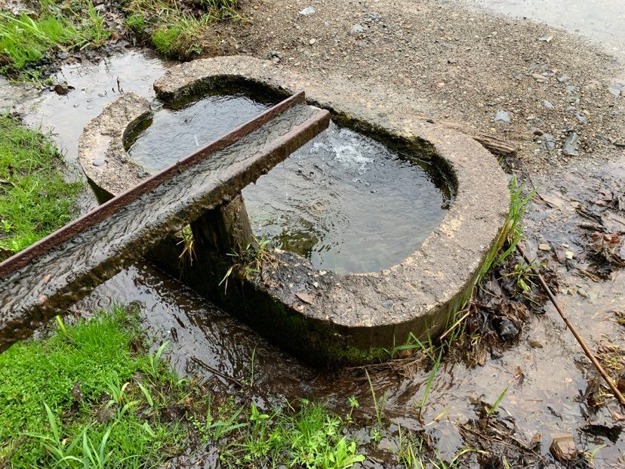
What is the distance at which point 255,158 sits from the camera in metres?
2.32

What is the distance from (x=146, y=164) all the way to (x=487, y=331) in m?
2.92

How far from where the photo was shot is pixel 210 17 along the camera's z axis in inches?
227

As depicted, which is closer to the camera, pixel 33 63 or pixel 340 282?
pixel 340 282

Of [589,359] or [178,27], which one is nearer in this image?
[589,359]

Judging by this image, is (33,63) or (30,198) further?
(33,63)

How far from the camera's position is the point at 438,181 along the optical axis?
3.46 m

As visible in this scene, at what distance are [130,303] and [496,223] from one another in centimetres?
249

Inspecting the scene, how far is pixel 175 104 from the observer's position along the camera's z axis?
4.27 metres

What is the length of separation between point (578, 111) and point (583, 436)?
3123 millimetres

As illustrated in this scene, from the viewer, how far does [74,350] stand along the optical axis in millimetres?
2725

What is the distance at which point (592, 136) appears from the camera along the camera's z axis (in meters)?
4.10

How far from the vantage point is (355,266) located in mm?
3072

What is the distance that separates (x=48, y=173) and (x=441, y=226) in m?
3.49

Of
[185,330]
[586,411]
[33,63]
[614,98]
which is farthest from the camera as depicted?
[33,63]

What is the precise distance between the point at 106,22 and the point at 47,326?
4646mm

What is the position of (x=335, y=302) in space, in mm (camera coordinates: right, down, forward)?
(127, 376, 2514)

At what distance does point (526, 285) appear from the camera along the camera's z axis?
3061 millimetres

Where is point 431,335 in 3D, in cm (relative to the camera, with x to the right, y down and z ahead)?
(72, 61, 274)

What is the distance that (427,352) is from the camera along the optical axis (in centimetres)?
273

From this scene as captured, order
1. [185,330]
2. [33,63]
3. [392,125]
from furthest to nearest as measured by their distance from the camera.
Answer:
[33,63] → [392,125] → [185,330]

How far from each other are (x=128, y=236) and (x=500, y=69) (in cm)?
432

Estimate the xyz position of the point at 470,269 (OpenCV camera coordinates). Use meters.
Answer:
(0.92, 0.20, 2.63)
